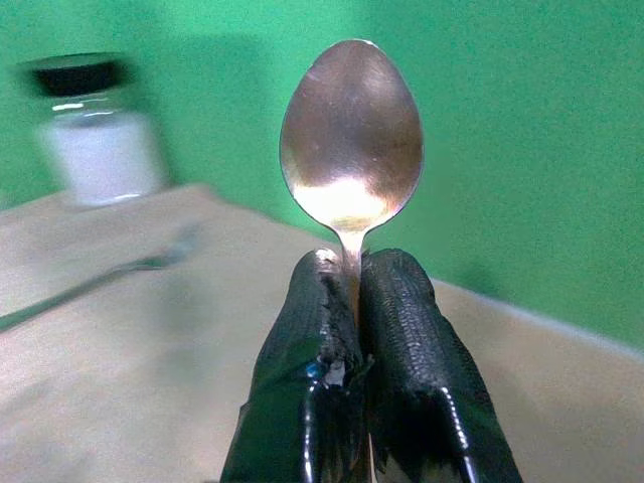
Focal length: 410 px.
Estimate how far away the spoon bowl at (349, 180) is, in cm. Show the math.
Real span ≈ 3.7 cm
Opposite edges: (300, 206), (422, 144)
Span in the image = sqrt((422 - 300)^2 + (206 - 144)^2) = 137 px
Distance = focal length * real span / span in the image = 410 * 3.7 / 137 = 11.1 cm
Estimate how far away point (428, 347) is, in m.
0.06
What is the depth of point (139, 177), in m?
0.45
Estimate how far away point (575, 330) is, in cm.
27.4
